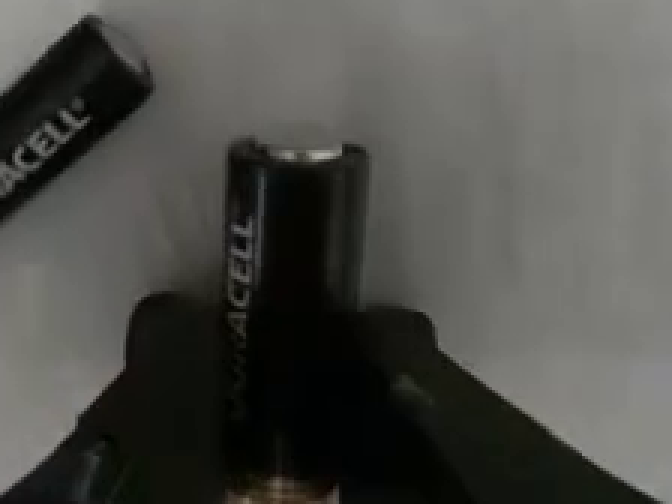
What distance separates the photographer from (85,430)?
0.242ft

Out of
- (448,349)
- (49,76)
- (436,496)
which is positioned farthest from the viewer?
(448,349)

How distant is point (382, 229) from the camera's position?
112 mm

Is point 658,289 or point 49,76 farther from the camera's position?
point 658,289

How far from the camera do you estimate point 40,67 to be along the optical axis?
0.305 ft

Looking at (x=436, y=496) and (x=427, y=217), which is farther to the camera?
(x=427, y=217)

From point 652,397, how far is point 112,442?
0.074m

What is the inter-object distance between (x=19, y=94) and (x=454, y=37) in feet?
0.151

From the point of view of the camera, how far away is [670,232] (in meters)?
0.116

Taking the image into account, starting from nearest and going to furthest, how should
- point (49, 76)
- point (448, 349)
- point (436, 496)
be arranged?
point (436, 496) → point (49, 76) → point (448, 349)

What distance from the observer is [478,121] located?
109 mm

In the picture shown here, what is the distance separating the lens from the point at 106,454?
0.229 ft

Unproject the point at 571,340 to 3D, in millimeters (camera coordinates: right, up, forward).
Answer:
(26, -10, 119)

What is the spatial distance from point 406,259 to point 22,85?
47 mm

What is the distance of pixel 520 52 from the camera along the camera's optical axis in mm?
107

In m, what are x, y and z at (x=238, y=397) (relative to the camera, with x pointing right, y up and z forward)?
(-0.010, -0.015, 0.101)

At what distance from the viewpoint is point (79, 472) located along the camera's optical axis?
67 mm

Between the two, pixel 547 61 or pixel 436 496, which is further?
pixel 547 61

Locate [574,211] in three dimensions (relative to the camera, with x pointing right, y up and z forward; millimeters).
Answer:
(26, 5, 114)

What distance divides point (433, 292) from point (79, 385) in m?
0.043

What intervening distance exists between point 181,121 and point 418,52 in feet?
0.086

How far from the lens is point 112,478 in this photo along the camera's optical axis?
0.066 m

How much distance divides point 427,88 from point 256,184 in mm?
24
